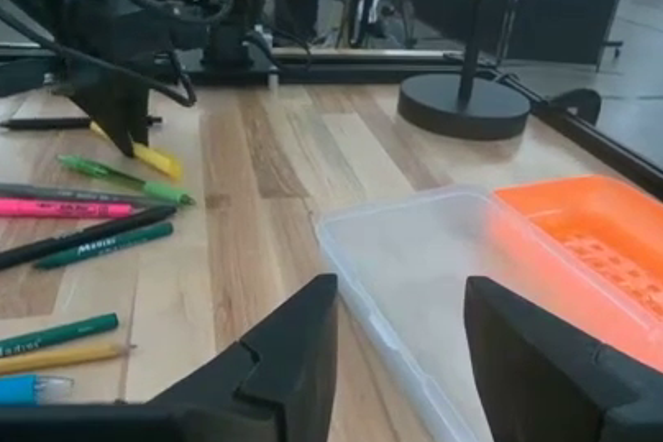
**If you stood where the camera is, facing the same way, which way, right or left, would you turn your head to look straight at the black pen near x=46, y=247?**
Left.

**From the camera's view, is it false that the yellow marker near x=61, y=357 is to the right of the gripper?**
Yes.

